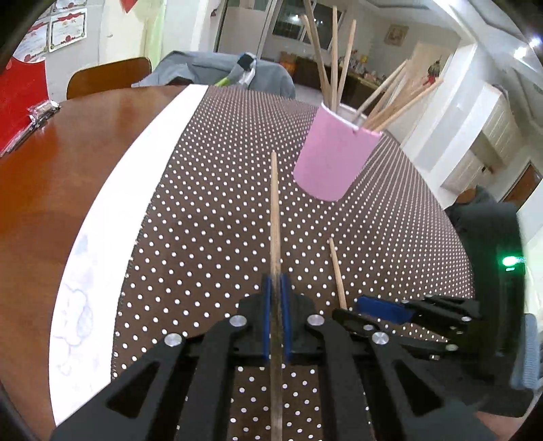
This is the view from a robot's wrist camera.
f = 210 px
- Estimate the camera's range to the spot at pixel <328, 271>. Use cm. Digits only.
= 20.0
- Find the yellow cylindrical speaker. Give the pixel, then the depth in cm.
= not in view
- Is a pink cup visible? Yes or no?
= yes
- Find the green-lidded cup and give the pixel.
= not in view
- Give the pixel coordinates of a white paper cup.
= not in this picture
